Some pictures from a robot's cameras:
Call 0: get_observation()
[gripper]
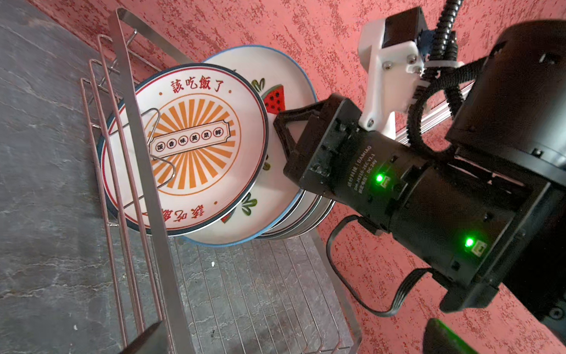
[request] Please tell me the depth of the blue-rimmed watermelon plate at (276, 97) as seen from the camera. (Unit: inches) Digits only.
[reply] 11.2
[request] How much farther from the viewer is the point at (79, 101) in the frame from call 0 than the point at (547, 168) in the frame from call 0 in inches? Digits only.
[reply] 8.3
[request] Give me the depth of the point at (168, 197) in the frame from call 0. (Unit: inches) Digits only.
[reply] 10.3
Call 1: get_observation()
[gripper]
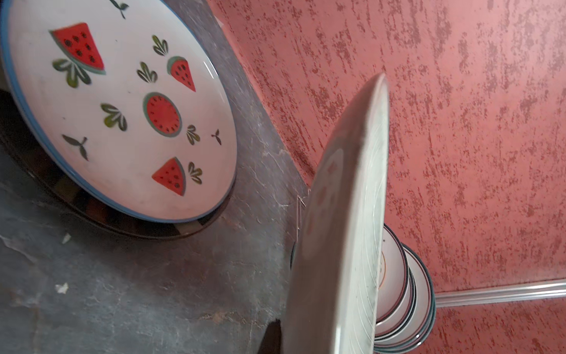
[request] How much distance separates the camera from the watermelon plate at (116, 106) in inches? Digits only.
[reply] 8.4
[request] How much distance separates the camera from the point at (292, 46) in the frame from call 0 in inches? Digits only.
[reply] 19.5
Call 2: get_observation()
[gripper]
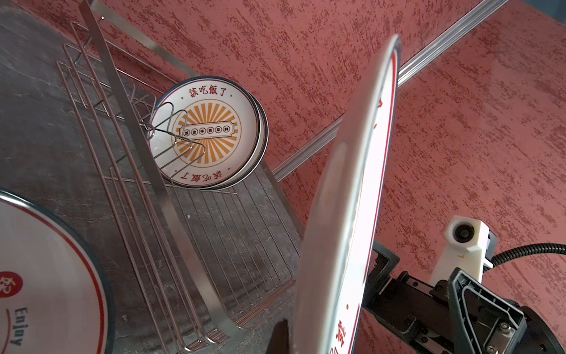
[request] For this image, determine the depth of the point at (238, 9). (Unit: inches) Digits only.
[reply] 20.8
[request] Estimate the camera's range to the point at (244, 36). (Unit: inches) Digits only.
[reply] 22.6
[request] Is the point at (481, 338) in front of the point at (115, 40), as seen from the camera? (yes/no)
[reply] yes
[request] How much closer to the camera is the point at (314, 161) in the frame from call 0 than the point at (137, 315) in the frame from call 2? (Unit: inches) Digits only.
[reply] 3.4
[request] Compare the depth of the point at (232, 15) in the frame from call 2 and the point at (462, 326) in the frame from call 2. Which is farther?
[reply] point at (232, 15) in the frame from call 2
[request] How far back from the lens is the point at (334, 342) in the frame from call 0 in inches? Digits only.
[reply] 21.4
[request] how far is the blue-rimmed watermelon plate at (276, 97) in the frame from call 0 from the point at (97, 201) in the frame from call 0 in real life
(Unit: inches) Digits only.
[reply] 8.3
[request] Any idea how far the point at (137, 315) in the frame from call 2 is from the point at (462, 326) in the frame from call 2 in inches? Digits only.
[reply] 11.5
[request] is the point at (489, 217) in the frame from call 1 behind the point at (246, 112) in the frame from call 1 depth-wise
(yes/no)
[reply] yes
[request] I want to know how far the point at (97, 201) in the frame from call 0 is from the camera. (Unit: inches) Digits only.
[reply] 10.7
